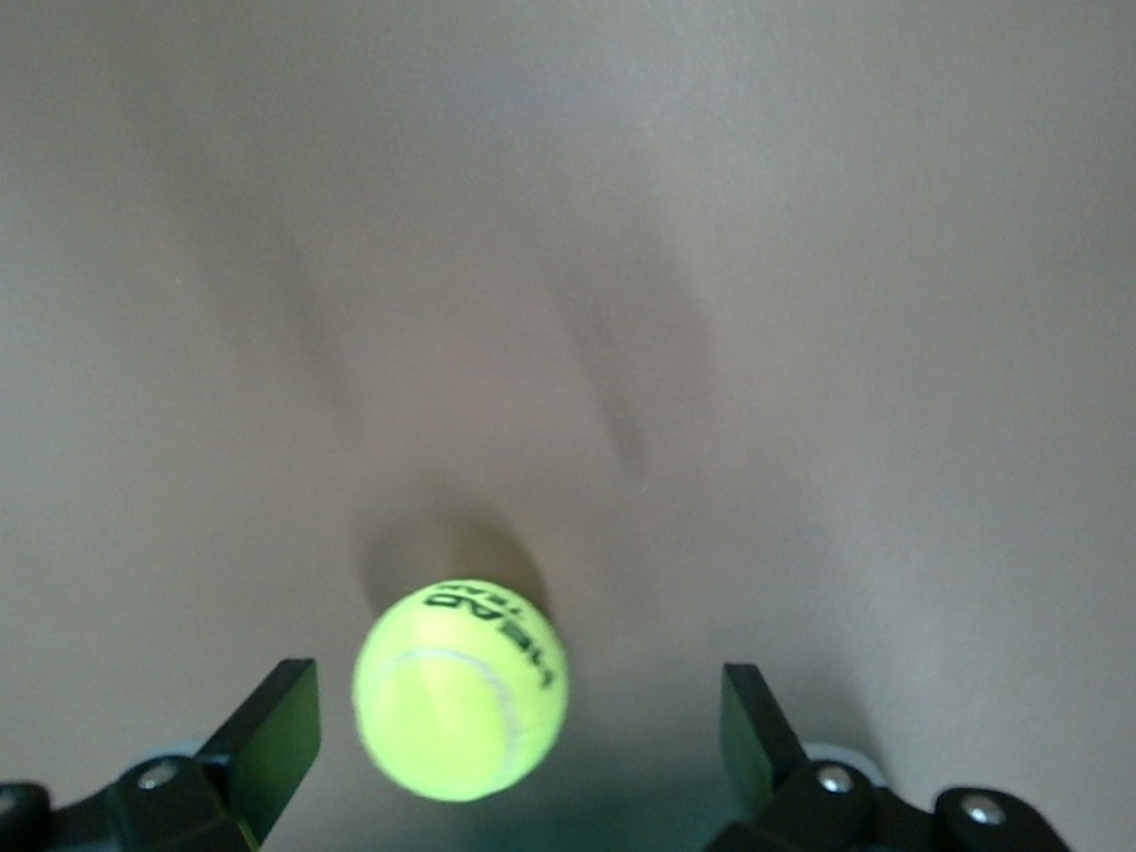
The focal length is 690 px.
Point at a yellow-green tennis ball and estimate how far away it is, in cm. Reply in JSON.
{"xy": [458, 696], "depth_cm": 18.4}
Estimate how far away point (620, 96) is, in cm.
20.3
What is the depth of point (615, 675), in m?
0.248
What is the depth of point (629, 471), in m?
0.229
